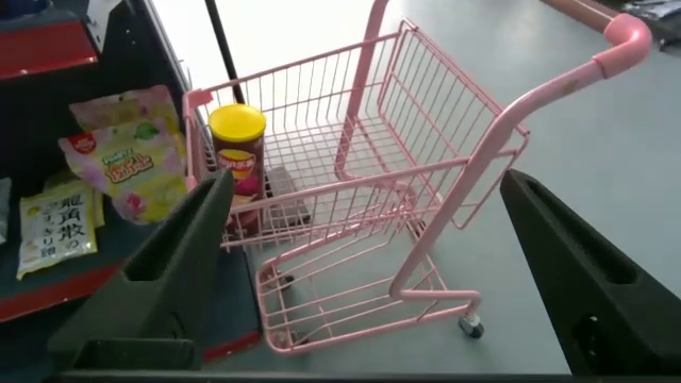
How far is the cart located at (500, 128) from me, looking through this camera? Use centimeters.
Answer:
Around 42.5 cm
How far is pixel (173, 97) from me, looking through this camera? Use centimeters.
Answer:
Around 73.9 cm
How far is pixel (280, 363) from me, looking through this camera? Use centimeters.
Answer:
Around 101.5 cm
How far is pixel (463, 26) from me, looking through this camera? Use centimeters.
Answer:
Around 240.8 cm
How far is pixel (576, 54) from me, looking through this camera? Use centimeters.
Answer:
Around 218.5 cm
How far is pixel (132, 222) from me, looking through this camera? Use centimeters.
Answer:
Around 69.5 cm
